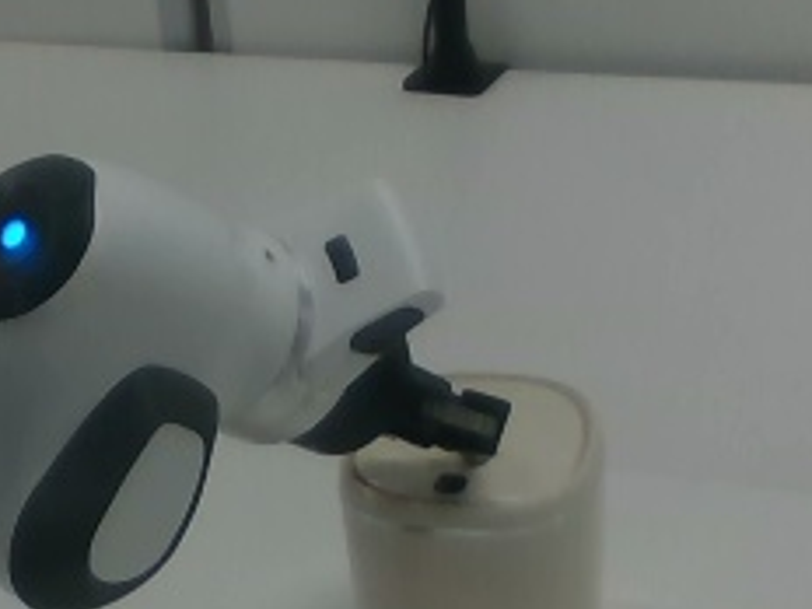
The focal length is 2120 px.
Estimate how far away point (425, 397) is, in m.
0.963
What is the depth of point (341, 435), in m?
0.945
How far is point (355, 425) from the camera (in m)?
0.940
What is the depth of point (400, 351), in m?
0.948
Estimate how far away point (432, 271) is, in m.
0.874
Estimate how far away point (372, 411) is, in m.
0.940
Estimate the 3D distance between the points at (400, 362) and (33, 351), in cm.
21.5
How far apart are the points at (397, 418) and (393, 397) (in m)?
0.013
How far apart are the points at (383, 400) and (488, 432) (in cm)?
6.0
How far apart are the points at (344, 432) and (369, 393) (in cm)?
2.1
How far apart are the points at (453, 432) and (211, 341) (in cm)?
22.9
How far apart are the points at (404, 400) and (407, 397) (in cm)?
0.2
